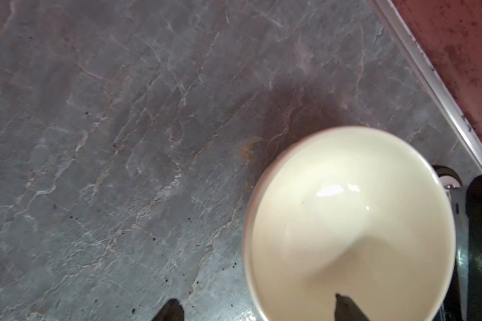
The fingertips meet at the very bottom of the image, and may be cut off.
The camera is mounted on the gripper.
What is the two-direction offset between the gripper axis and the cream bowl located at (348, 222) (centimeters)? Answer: Right 6.5 centimeters, then down 2.8 centimeters
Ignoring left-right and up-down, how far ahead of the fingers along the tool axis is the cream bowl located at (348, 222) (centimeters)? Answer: 8.6 centimeters
